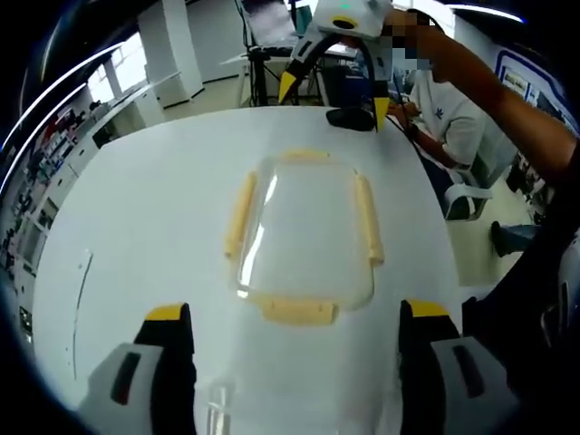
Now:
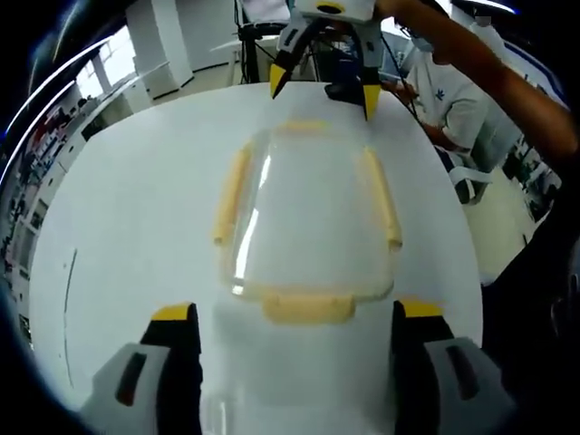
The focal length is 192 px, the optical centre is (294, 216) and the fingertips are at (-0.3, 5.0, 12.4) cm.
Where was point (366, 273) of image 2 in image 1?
[348, 285]
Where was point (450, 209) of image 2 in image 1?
[434, 229]
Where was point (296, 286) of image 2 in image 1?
[290, 294]
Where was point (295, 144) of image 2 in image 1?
[298, 172]
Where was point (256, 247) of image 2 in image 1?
[259, 261]
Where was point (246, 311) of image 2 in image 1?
[249, 313]
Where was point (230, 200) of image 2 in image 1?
[239, 221]
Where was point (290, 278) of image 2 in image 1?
[285, 287]
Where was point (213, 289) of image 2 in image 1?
[221, 294]
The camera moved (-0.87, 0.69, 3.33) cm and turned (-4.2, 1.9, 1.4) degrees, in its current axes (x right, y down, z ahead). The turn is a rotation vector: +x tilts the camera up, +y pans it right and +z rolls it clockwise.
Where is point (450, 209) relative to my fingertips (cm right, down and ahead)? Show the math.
Same point in image 1: (434, 229)
Lens distortion: too large to triangulate
Depth by eye ≈ 16.9 cm
Right of the camera ≈ 18.4 cm
Down from the camera ≈ -0.8 cm
From the fingertips = (right, down, depth) − fingertips = (18.4, -0.8, 16.9) − (-0.3, 5.0, 12.4) = (18.7, -5.8, 4.5) cm
Between the fingers? no
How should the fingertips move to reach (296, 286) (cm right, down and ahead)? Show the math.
Same point in image 1: (290, 294)
Lens distortion: small
Corrected for the turn = (290, 294) rotated by (4.2, -1.9, -1.4) degrees = (286, 278)
Parallax in x = 286 − 296 = -10 px
Pixels from centre = 286 − 294 = -8 px
Depth = (focal length × move right − pixels from centre × move ahead) / parallax = (192 × (-0.87) − (-8) × 3.33) / (-10) = (-167.04 − (-26.64)) / (-10) = -140.4 / (-10) = 14.0 cm
Right of the camera ≈ 0.2 cm
Down from the camera ≈ 5.4 cm
From the fingertips = (right, down, depth) − fingertips = (0.2, 5.4, 14.0) − (-0.3, 5.0, 12.4) = (0.5, 0.4, 1.6) cm
Between the fingers? no
